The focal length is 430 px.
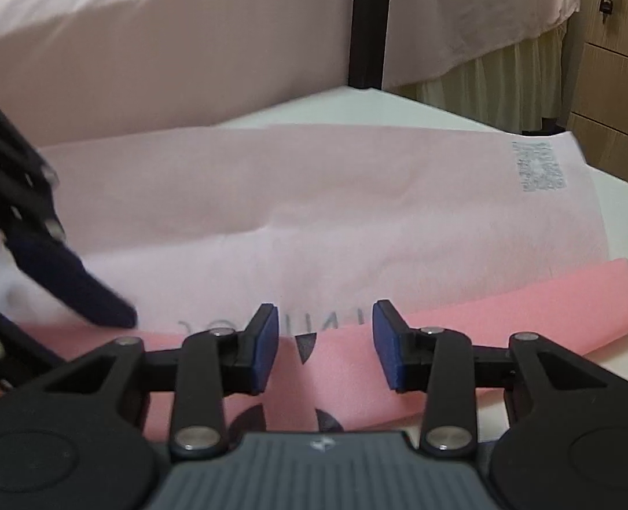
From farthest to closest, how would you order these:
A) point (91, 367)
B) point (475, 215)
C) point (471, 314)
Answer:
point (475, 215)
point (471, 314)
point (91, 367)

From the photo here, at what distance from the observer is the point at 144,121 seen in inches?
12.71

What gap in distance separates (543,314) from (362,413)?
0.271 ft

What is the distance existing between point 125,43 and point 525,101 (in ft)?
2.584

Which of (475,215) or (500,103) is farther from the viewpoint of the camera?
(500,103)

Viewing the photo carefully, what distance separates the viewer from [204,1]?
309mm

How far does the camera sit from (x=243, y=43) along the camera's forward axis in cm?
35.0

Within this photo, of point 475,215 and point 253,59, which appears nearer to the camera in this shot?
point 475,215

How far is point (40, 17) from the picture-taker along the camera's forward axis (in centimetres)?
23.6

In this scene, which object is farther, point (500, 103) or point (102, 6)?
point (500, 103)

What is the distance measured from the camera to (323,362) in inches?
5.71

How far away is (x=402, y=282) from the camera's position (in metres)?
0.171

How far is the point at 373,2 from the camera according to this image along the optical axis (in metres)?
0.385

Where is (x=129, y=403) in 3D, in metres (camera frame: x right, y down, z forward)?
(-0.034, 0.028, 0.071)

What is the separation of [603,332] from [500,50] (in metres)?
0.677

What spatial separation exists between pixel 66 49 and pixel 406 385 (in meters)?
0.316

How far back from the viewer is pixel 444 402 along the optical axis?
69 millimetres

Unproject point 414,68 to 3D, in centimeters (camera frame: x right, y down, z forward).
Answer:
(13.4, -24.7, 52.7)

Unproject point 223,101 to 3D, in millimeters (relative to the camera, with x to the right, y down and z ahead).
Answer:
(-82, -136, 362)

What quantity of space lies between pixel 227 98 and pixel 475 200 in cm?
26.1

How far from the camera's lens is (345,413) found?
0.134m

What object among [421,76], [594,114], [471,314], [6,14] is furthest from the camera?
[594,114]

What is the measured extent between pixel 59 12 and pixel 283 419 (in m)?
0.315
